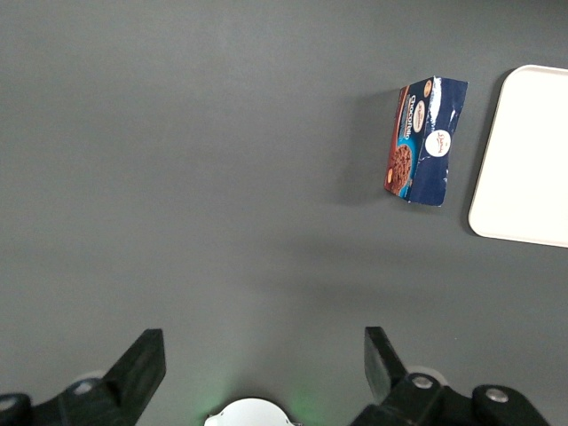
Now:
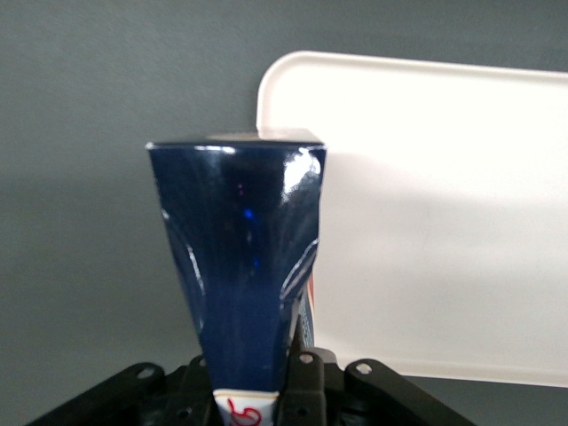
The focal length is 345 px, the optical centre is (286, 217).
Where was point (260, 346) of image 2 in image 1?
moved
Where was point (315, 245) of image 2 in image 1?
moved
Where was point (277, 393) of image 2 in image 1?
on the gripper
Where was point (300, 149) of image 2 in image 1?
moved
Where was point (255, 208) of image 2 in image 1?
moved
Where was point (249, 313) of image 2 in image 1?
moved
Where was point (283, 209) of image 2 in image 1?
moved
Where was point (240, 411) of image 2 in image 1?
moved
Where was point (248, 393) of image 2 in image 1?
moved
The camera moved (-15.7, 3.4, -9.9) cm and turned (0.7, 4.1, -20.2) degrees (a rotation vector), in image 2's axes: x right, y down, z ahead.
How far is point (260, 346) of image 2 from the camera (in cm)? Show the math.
Same point in image 1: it moved, so can't triangulate
Estimated depth ~ 9.3 cm
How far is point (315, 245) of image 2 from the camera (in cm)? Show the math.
Same point in image 1: it moved, so can't triangulate
Estimated depth ~ 9.2 cm
